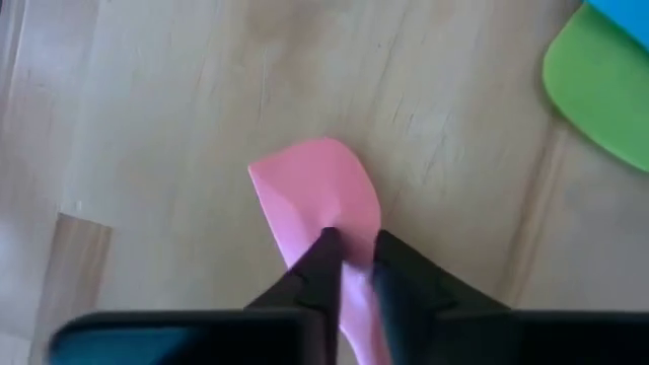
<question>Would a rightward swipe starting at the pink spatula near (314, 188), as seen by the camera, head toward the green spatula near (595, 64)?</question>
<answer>yes</answer>
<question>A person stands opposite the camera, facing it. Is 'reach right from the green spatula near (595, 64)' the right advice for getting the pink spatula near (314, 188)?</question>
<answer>yes</answer>
